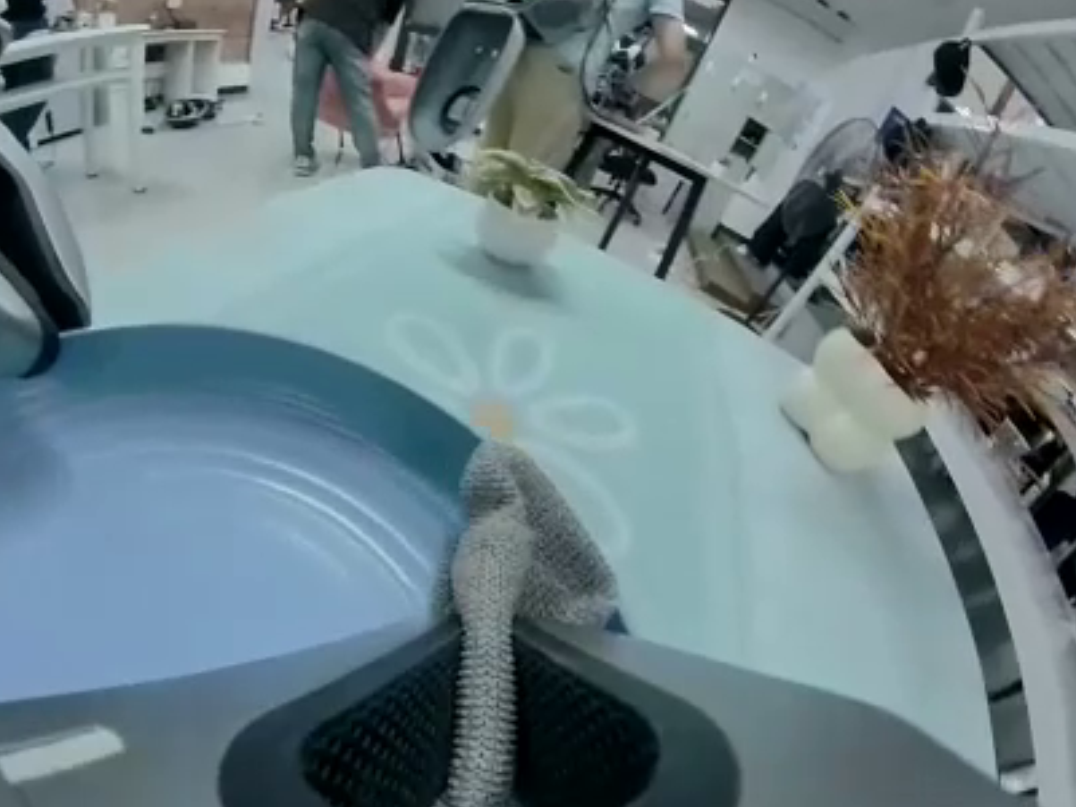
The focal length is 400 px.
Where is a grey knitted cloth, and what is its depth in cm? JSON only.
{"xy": [529, 559], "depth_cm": 11.1}
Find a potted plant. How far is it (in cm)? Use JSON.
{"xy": [529, 197], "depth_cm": 24.9}
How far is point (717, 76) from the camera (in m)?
2.971
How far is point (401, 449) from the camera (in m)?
0.131
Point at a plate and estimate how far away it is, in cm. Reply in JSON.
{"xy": [178, 502], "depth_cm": 10.9}
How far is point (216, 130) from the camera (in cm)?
244.1
